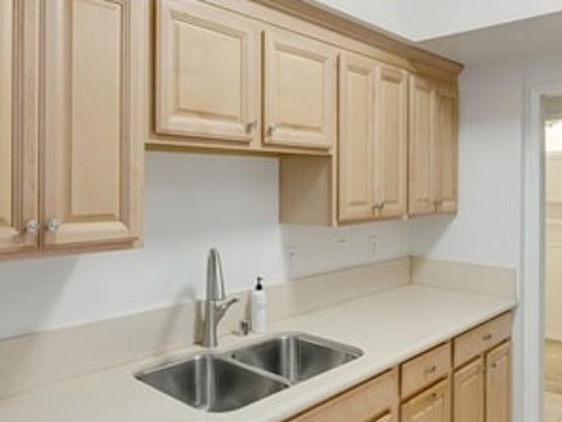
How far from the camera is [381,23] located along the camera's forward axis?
2.26m

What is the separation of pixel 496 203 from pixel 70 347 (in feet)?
7.56

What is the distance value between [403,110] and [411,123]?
86mm

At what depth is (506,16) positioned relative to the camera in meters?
2.18

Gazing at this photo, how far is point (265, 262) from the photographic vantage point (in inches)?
90.9

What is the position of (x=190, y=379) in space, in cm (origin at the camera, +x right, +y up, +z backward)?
(-33, -60, -188)

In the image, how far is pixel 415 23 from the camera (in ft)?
8.07

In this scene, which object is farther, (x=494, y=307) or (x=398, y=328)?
(x=494, y=307)

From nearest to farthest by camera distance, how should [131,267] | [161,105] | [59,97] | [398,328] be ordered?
[59,97] < [161,105] < [131,267] < [398,328]

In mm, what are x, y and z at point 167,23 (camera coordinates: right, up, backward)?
(-339, 561, -1514)

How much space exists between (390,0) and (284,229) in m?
1.16

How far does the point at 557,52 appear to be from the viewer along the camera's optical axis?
267cm

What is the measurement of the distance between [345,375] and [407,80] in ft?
5.00

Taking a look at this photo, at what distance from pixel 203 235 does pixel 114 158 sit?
28.2 inches

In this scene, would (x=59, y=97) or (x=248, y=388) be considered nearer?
(x=59, y=97)

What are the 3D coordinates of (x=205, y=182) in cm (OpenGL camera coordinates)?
(-30, 12, -205)

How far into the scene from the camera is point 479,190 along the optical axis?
296 cm

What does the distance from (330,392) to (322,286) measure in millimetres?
978

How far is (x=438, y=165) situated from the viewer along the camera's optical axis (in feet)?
9.19

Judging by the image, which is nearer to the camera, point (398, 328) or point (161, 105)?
point (161, 105)

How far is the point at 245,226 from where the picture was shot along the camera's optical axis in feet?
7.27

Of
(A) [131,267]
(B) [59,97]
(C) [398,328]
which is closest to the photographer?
(B) [59,97]

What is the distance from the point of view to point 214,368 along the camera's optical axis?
1917mm
